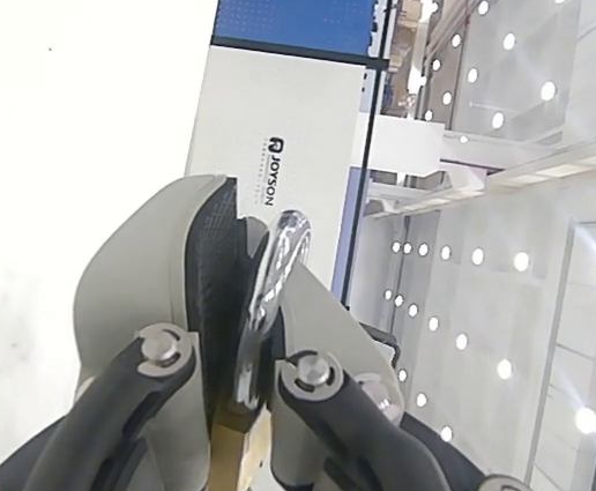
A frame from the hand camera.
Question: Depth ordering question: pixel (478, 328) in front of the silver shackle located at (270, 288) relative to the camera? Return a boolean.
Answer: false

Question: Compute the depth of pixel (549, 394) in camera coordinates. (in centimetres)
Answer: 461.4

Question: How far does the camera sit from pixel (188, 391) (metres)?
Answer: 0.091

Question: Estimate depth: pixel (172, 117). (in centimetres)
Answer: 57.9

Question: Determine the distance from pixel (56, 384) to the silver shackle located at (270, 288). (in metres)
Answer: 0.346

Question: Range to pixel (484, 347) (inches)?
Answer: 218.5

